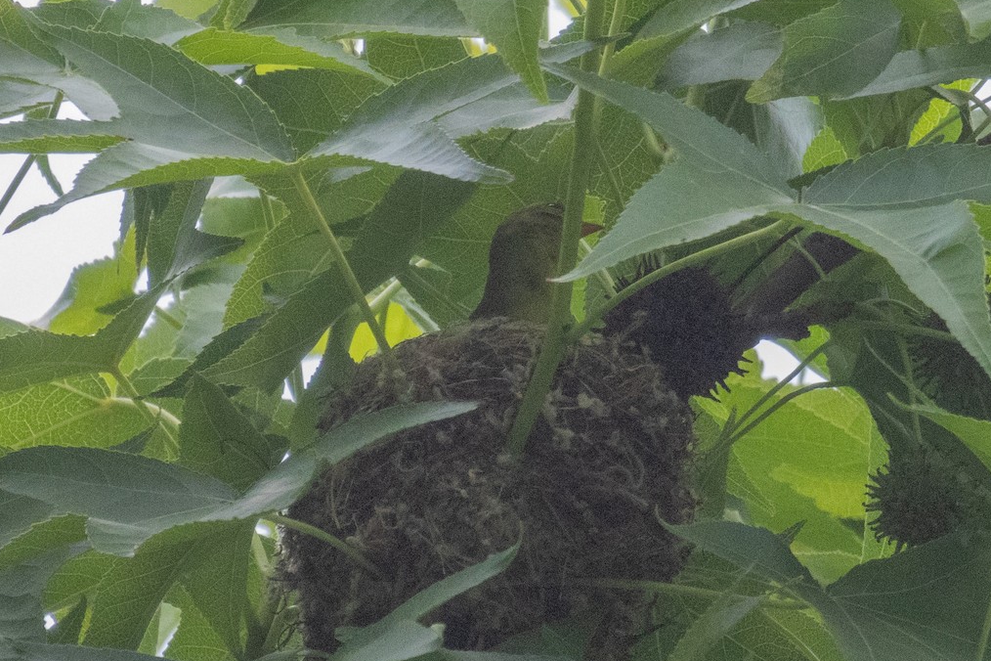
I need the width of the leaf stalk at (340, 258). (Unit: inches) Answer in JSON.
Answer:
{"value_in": 0.1}
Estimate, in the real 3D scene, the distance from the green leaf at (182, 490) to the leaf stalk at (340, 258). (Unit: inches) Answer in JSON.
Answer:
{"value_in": 3.0}
